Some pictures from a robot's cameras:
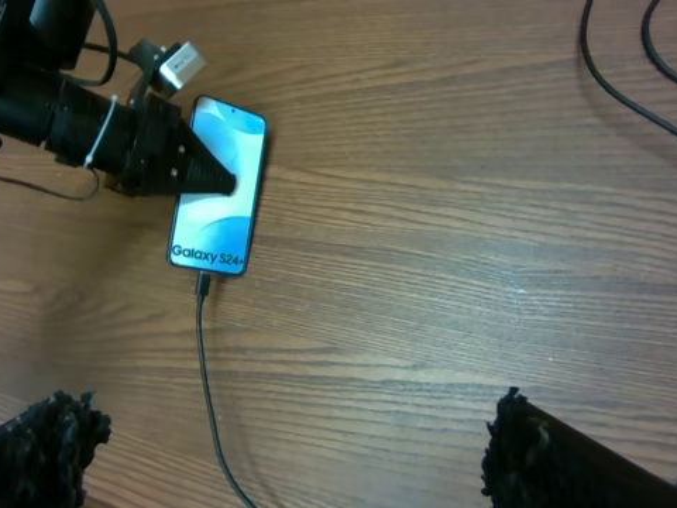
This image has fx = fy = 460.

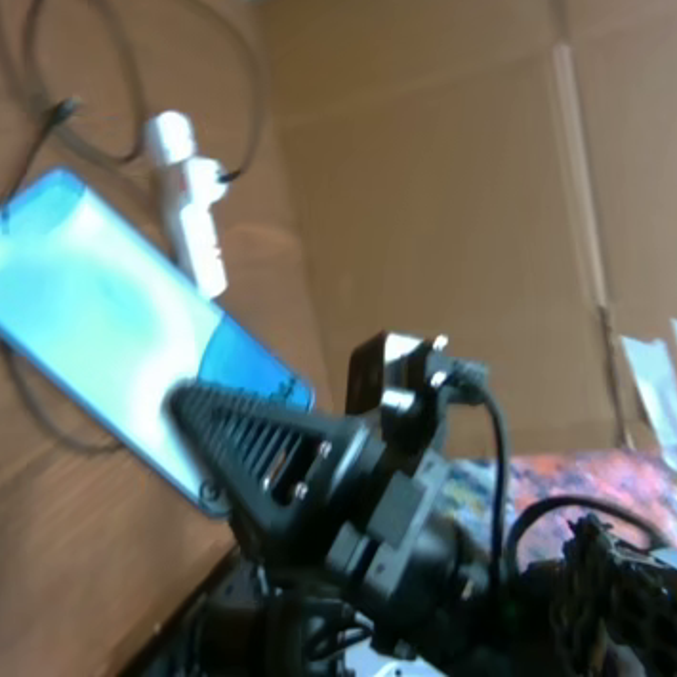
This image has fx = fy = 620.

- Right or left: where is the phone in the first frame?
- left
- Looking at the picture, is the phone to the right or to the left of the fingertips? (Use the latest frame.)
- left
